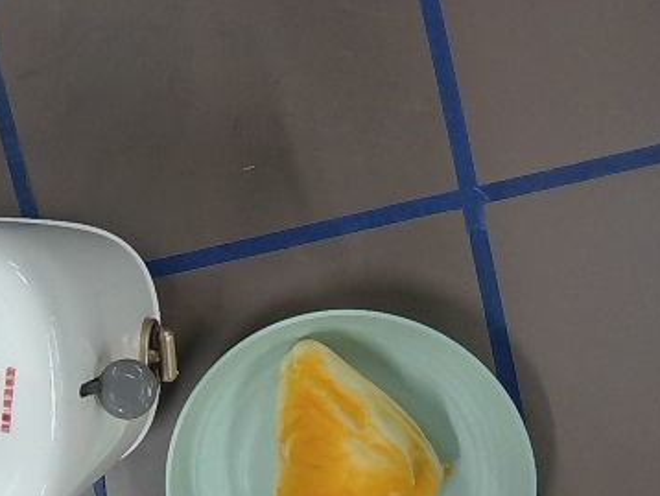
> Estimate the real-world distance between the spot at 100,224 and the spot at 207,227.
6.0 centimetres
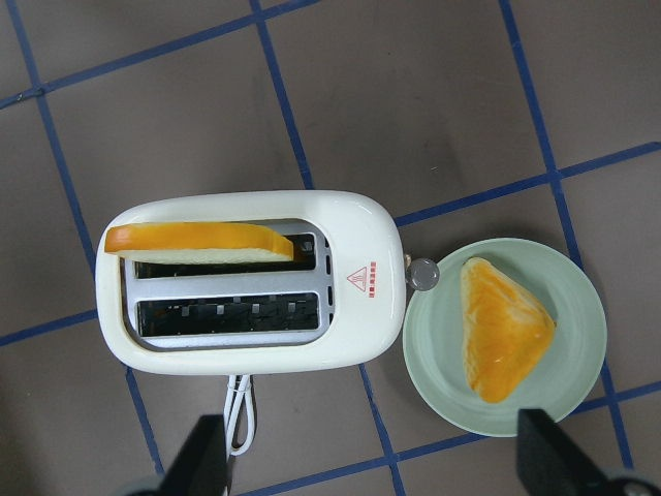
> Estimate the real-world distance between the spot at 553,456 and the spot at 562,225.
41.3 centimetres
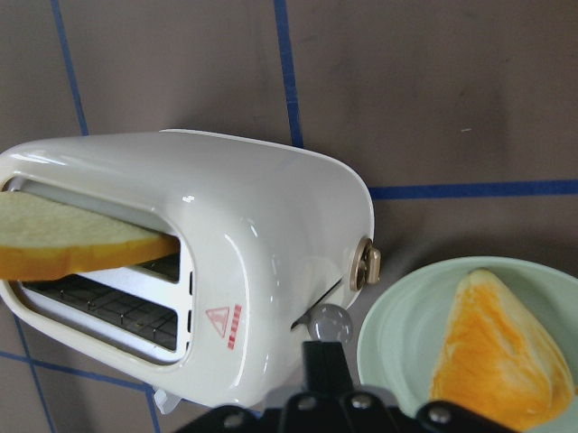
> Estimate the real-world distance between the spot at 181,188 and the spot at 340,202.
10.3 centimetres
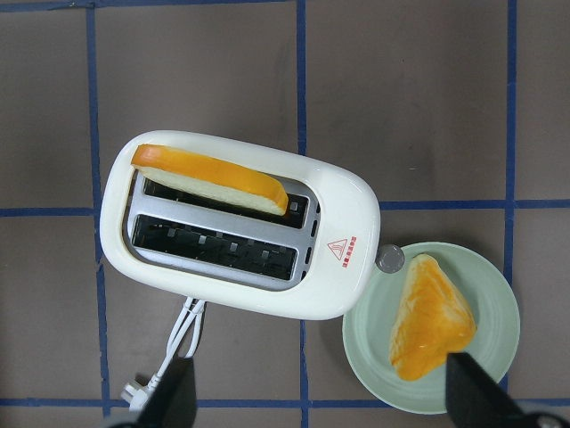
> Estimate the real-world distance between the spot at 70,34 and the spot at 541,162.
56.5 centimetres
